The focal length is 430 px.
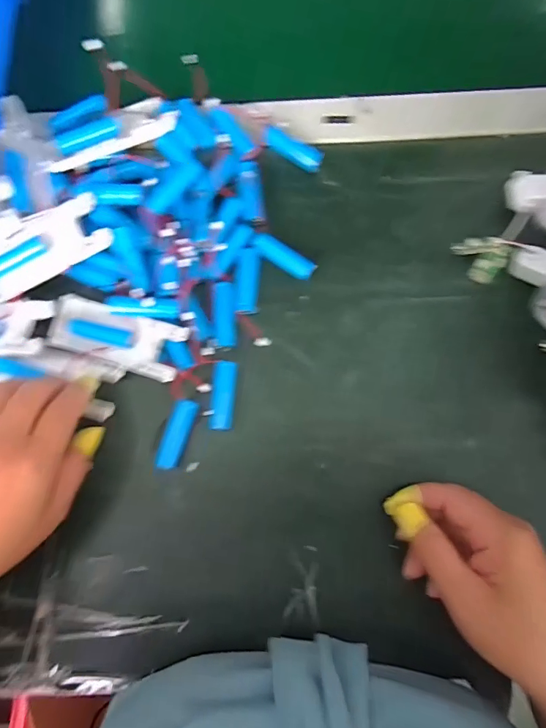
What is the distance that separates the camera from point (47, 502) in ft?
0.864

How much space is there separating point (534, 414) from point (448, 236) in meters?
0.152

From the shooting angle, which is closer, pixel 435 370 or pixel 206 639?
pixel 206 639

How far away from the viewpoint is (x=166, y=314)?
312 mm

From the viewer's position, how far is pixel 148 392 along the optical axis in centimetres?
32.6

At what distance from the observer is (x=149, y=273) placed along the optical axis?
32.4 cm

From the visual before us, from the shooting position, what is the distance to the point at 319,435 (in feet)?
1.061

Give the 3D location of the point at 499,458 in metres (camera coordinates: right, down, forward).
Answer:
(0.171, 0.071, 0.323)

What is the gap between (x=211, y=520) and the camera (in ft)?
1.050

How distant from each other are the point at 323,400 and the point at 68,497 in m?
0.188

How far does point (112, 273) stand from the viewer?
0.326 meters

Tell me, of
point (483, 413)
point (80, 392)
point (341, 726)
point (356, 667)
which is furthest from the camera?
point (483, 413)

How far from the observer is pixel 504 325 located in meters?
0.329

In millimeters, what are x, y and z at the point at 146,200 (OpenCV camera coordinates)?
(-96, -124, 325)

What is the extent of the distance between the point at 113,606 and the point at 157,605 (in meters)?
0.032

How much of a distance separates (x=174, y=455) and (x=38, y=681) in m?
0.175

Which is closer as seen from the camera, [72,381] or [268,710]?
[268,710]

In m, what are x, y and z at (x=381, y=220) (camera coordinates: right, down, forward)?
(0.087, -0.115, 0.344)

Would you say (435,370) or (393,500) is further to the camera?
(435,370)

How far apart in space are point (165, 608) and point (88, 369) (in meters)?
0.180

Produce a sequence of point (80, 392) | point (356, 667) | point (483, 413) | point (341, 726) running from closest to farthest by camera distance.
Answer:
point (341, 726) → point (356, 667) → point (80, 392) → point (483, 413)

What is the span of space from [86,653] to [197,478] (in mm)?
135

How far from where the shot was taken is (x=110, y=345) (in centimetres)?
31.8
